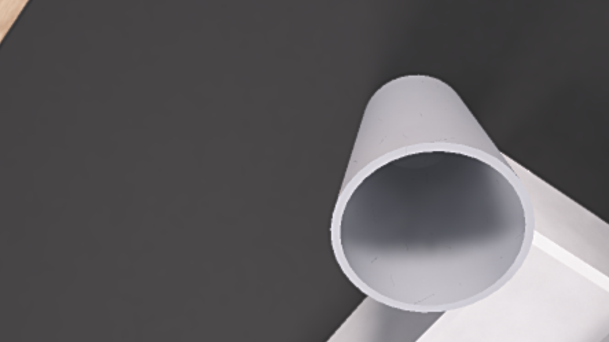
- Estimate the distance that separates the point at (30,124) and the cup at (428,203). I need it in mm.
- 183 mm.
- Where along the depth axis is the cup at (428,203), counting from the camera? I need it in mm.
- 265 mm.
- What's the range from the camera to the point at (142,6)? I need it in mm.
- 268 mm.
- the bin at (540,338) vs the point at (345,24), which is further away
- The bin at (540,338).
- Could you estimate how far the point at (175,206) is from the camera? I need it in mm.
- 314 mm.
